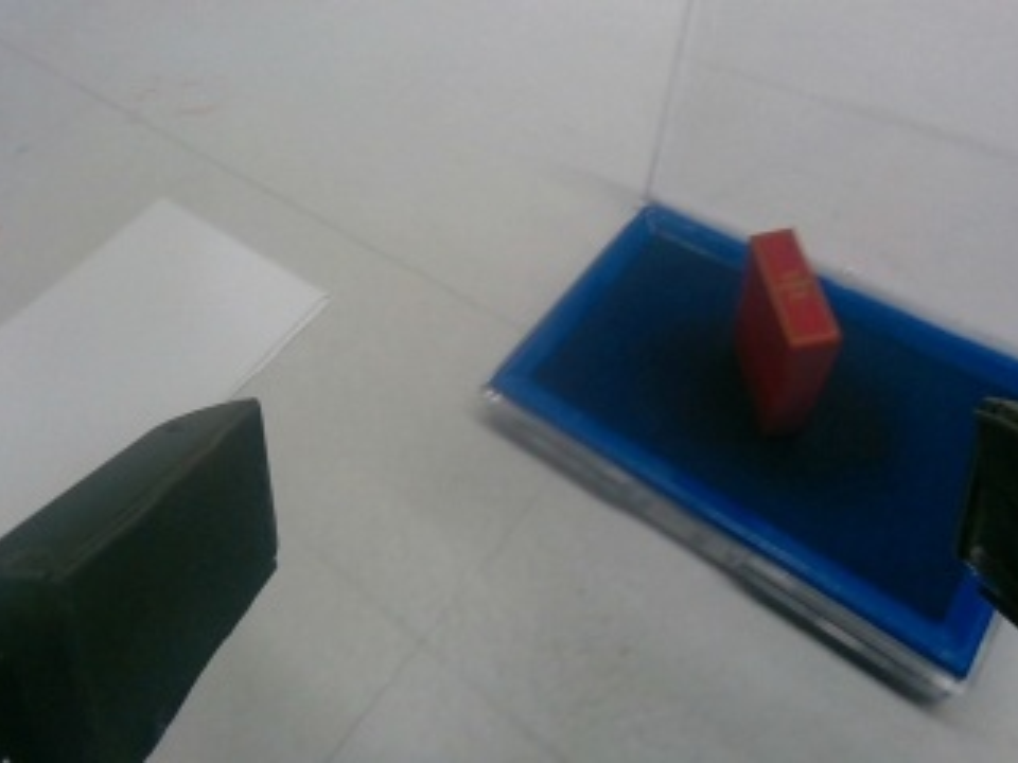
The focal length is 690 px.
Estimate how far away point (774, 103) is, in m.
0.267
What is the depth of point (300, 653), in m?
0.180
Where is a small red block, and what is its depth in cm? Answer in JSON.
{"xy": [784, 325], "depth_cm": 14.5}
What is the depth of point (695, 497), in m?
0.172
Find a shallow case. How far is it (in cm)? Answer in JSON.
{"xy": [672, 462], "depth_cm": 17.8}
